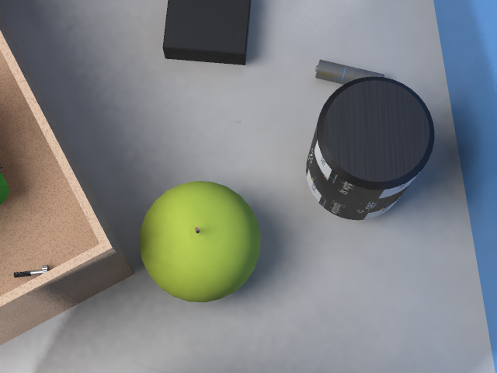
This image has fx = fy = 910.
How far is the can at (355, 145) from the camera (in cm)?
56.2
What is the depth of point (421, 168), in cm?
56.9
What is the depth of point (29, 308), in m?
0.583
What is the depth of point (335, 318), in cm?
65.4
